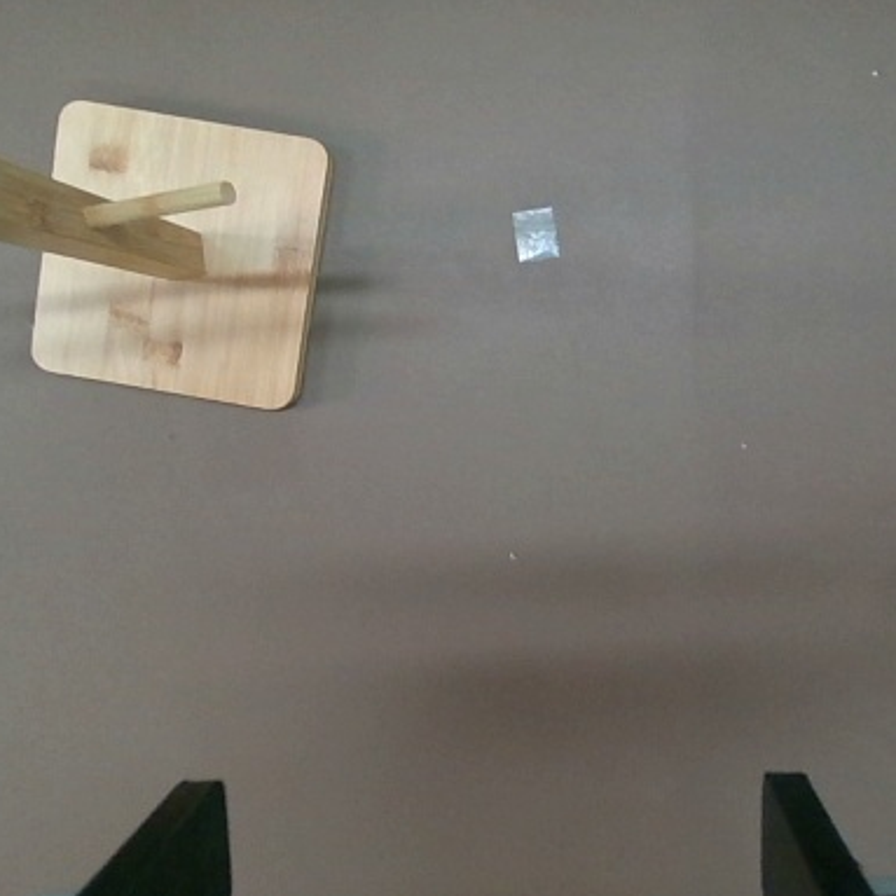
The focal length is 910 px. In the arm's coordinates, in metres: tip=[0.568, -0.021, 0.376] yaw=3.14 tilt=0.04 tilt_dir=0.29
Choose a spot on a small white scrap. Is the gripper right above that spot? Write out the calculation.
Small white scrap: pixel (536, 235)
Spot straight below the gripper: (566, 494)
Offset right in the image ≈ -0.015 m
Offset up in the image ≈ 0.153 m
Image right, in the arm's axes = (cos(yaw), sin(yaw)) = (cos(3.14), sin(3.14)) = (-1.000, 0.002)
Image up, in the arm's axes = (-sin(yaw), cos(yaw)) = (-0.002, -1.000)
Move = offset right * image right + offset up * image up = -0.015 * (-1.000, 0.002) + 0.153 * (-0.002, -1.000) = (0.015, -0.153) m
Goal = tip + move = (0.568, -0.021) + (0.015, -0.153) = (0.583, -0.174) m
Distance to move = sqrt(0.015^2 + (-0.153)^2) = 0.154 m
Lined up (within 0.02 m)? 0.154 >= 0.02, so no
